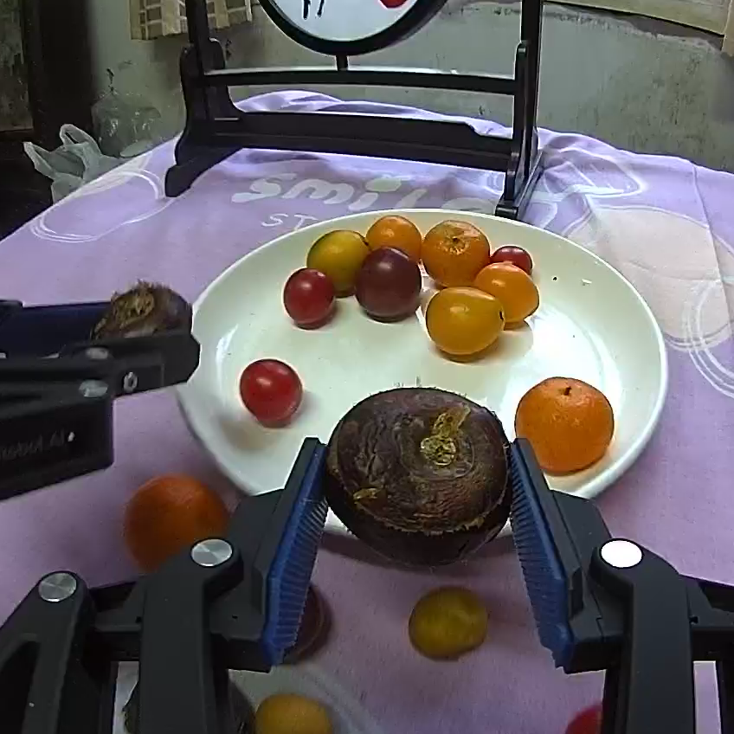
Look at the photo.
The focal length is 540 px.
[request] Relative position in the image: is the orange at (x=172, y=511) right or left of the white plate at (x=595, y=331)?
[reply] Left
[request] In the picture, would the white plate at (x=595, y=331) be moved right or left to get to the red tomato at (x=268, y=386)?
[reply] Left
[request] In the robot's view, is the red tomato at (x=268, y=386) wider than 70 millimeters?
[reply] Nope
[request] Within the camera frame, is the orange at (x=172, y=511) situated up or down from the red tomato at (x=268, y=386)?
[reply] Down
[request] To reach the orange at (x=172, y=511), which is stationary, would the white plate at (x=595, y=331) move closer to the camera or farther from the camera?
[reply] Closer
